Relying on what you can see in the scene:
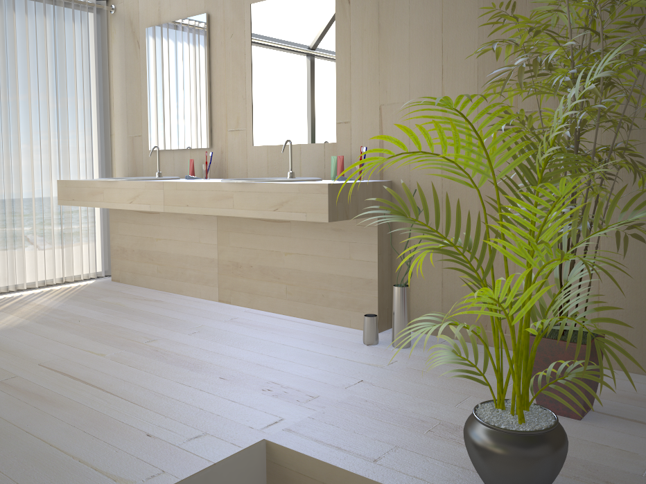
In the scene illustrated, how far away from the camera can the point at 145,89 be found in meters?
4.39

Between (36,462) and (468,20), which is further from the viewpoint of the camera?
(468,20)

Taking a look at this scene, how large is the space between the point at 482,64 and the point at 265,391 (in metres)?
1.73

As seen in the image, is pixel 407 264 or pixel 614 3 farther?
pixel 407 264

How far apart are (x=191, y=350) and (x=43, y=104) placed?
7.82 ft

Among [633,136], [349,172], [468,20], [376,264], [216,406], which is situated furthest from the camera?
[349,172]

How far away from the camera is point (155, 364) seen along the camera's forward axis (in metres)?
2.70

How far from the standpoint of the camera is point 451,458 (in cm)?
183

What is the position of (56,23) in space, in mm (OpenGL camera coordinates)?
(-1896, 1552, -4274)

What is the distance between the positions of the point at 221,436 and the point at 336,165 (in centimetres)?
170

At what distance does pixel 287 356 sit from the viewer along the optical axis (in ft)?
9.18

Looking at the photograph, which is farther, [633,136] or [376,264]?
[376,264]

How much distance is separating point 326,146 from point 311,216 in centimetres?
72

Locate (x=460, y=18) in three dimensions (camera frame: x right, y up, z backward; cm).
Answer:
(65, 105, -283)

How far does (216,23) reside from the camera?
3861 millimetres

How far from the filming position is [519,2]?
265cm

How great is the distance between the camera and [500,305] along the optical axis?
1.43 m

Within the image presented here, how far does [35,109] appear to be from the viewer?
4166 mm

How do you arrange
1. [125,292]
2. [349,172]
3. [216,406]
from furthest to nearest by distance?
[125,292], [349,172], [216,406]

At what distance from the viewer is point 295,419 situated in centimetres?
211

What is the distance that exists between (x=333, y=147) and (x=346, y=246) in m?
0.57

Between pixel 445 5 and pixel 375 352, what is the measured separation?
167 centimetres

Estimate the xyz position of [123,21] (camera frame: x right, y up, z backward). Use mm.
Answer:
(-1495, 1646, -4492)
